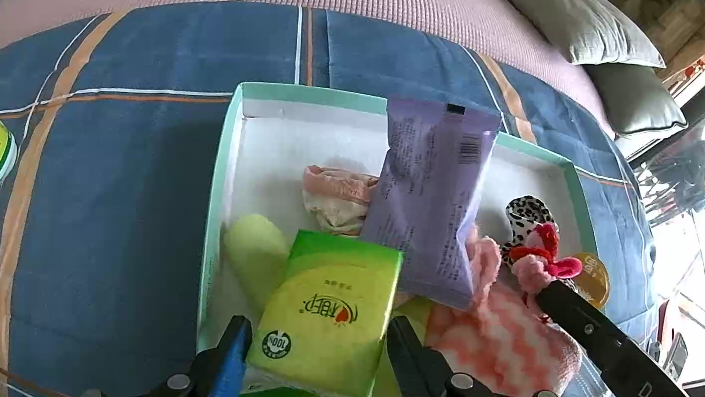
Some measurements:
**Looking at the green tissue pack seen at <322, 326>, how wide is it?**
4.4 cm

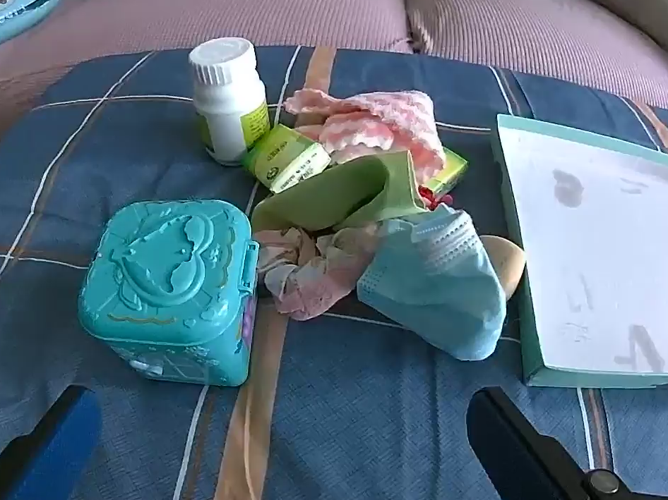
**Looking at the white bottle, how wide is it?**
5.5 cm

